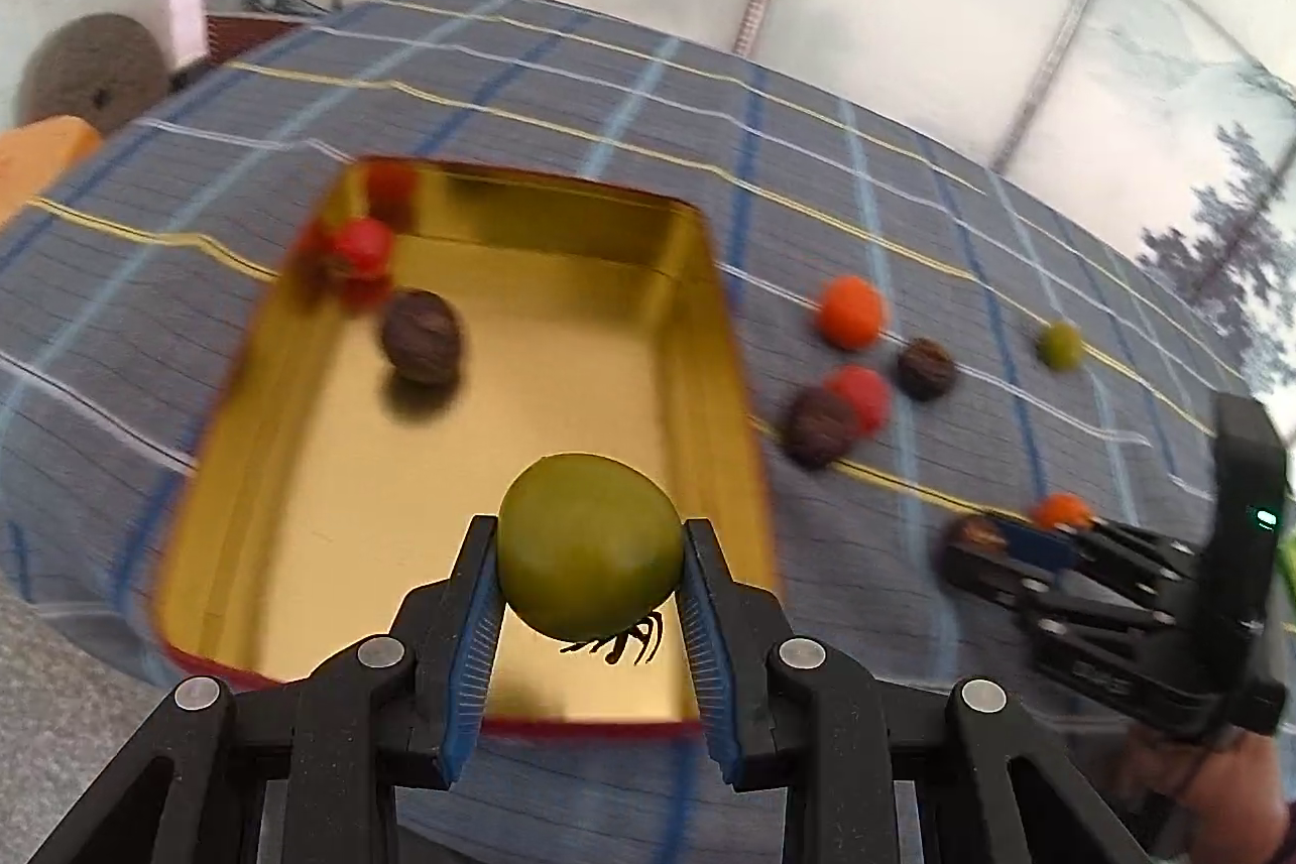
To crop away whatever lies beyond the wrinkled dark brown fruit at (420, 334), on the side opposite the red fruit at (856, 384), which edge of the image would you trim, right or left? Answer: Left
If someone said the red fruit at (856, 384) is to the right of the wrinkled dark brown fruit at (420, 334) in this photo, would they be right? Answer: Yes
